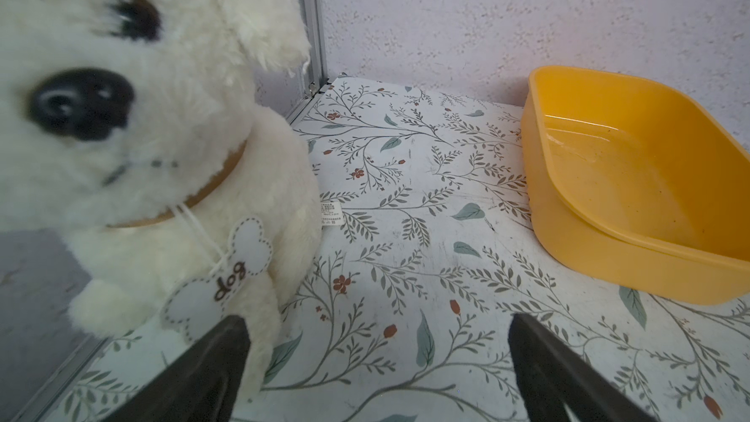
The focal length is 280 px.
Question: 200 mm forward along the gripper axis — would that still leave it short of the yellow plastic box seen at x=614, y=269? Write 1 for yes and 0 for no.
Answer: 0

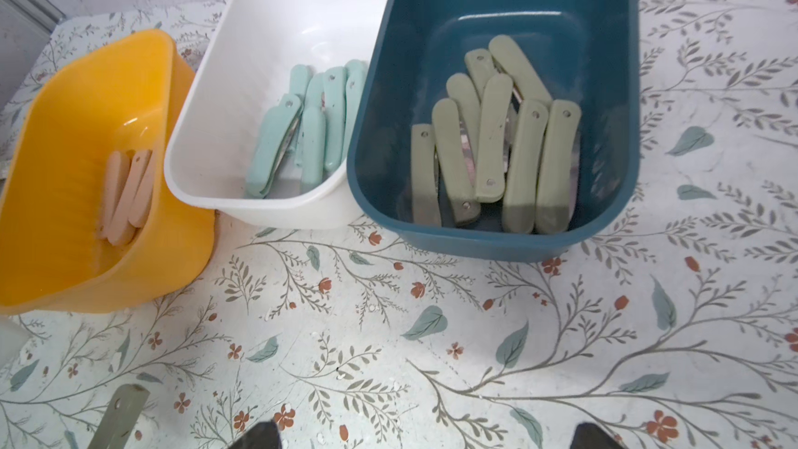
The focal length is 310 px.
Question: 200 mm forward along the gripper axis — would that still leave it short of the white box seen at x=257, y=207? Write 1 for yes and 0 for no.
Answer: 0

